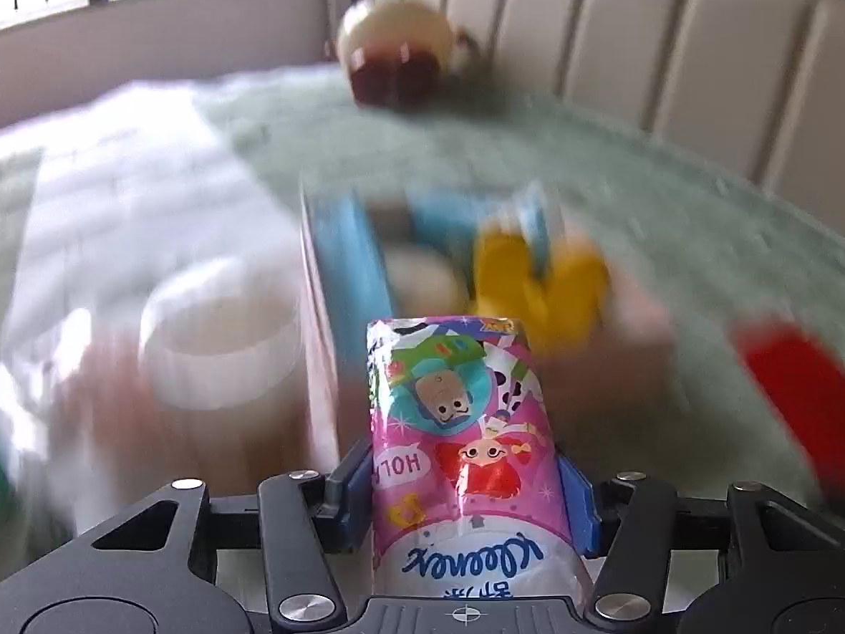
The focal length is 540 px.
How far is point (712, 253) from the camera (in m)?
0.52
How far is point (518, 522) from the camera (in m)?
0.11
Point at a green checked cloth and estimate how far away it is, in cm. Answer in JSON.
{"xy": [31, 203], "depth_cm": 51.0}
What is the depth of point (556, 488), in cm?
12.3
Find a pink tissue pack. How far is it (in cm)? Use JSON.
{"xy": [468, 517], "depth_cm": 11.4}
